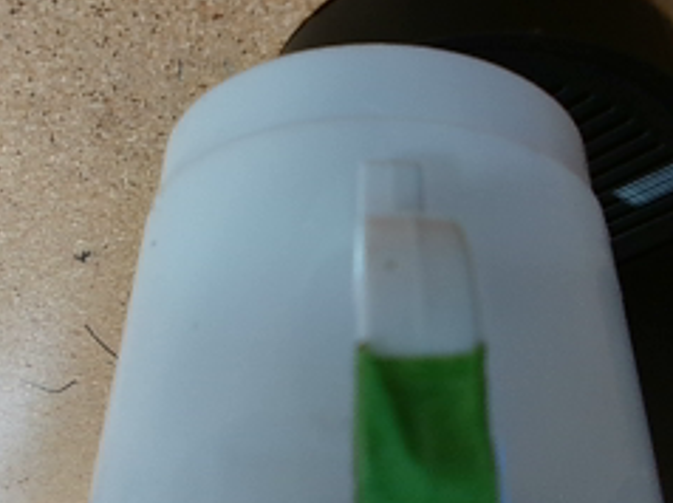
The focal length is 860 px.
Input: The point at 501,40 — depth? Answer in metres. Roughly is fine.
Output: Around 0.19 metres
Input: How far into the scene is the point at 74,49, counting from the camera? Answer in metres. Roughly is fine.
Output: Around 0.23 metres
Input: The point at 671,365 — depth? Answer in metres. Roughly is fine.
Output: Around 0.23 metres
Input: How much deeper does the point at 57,447 sit in the image than the point at 660,185? Answer in metres. Roughly is fine.
Output: Around 0.25 metres
Input: At what distance from the camera does the point at 57,108 appear? Answer in metres. Roughly is fine.
Output: Around 0.25 metres
Input: From this vantage point, how far off is the point at 185,77? Answer in metres. Roughly is fine.
Output: Around 0.24 metres
